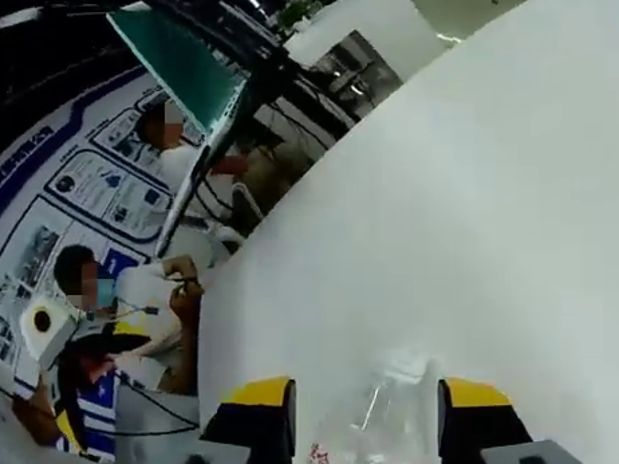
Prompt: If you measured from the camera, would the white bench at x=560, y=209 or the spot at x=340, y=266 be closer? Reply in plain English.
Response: Depth-wise, of the white bench at x=560, y=209 and the spot at x=340, y=266, the nearer is the white bench at x=560, y=209.

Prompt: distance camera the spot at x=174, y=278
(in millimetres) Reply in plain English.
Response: In camera coordinates, the spot at x=174, y=278 has a depth of 1002 millimetres.

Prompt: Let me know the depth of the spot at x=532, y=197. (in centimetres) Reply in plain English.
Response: The spot at x=532, y=197 has a depth from the camera of 14.4 centimetres.

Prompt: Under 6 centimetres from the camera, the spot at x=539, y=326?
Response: No

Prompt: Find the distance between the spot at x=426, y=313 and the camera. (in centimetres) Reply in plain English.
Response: Looking through the camera, the spot at x=426, y=313 is about 17.4 centimetres away.

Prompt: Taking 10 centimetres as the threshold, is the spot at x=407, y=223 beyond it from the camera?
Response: Yes

